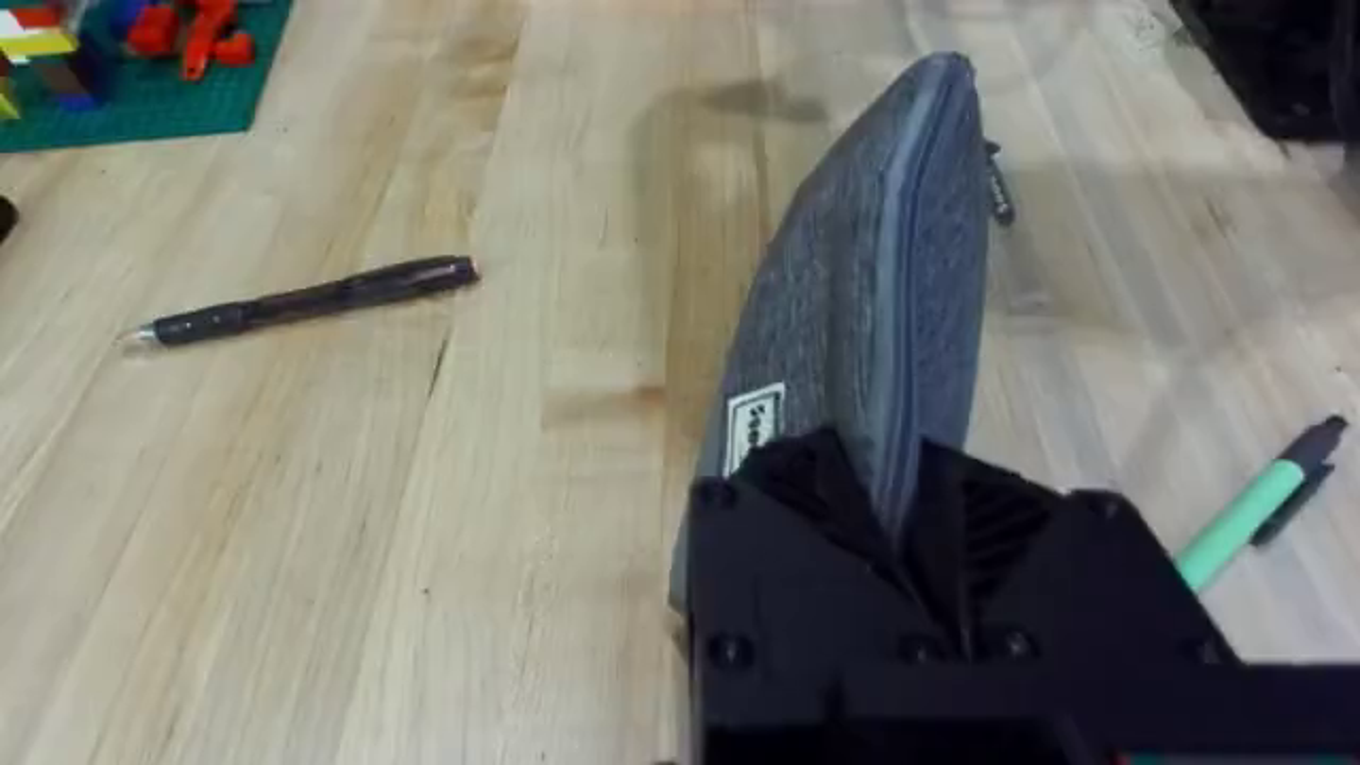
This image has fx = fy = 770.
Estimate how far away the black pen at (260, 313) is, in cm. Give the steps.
Physical span ≈ 14.1 cm
Edges: (136, 342), (474, 265)
Span in pixels = √((474 − 136)² + (342 − 265)²) = 347 px
Depth = focal length × physical span ÷ span in pixels = 770 × 14.1 ÷ 347 = 31.3 cm
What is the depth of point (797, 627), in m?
0.12
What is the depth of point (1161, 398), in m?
0.29
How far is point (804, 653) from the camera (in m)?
0.12
